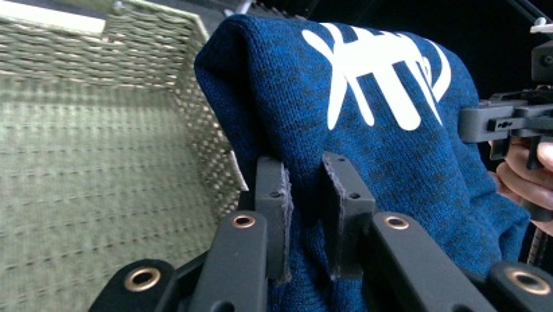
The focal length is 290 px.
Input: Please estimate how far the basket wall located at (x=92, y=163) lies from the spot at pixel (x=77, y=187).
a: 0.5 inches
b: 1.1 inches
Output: b
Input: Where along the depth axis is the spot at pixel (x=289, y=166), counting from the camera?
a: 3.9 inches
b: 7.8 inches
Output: a
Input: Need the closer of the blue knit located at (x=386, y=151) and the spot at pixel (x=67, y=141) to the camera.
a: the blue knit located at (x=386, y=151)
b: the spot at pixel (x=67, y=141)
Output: a
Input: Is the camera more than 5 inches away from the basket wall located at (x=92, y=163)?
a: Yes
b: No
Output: a
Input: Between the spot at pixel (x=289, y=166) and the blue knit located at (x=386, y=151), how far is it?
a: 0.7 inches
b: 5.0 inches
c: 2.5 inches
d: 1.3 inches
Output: c
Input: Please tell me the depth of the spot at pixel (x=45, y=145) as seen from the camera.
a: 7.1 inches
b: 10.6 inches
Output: b
